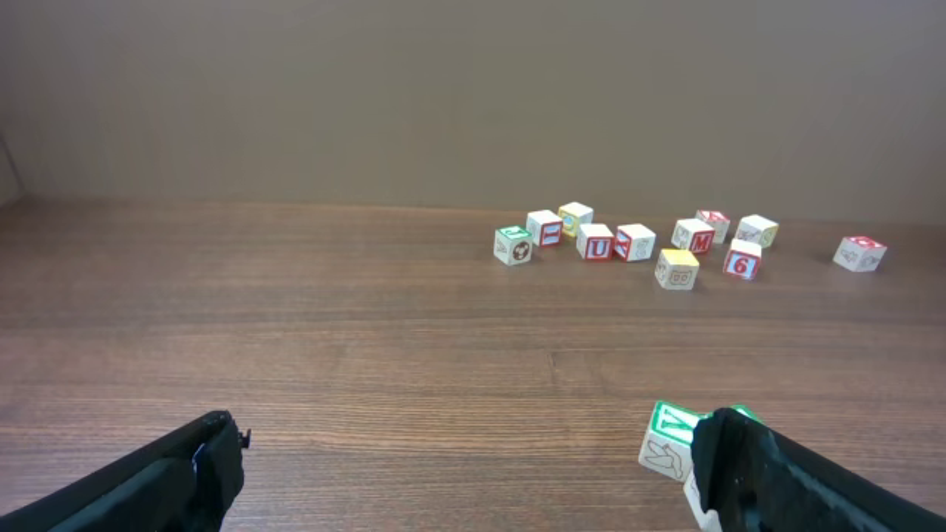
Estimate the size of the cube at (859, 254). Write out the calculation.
Physical size ≈ 3.7 cm
Edge pixels: (851, 270), (867, 239)
Apparent size = sqrt((867 - 851)^2 + (270 - 239)^2) = 35 px
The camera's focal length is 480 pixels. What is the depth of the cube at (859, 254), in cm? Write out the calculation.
Depth = focal length * physical size / apparent size = 480 * 3.7 / 35 = 50.7 cm
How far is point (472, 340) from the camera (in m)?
0.40
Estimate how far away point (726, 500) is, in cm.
8.9
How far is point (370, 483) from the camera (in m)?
0.28
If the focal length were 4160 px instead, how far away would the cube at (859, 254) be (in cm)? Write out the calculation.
Depth = focal length * physical size / apparent size = 4160 * 3.7 / 35 = 439.8 cm
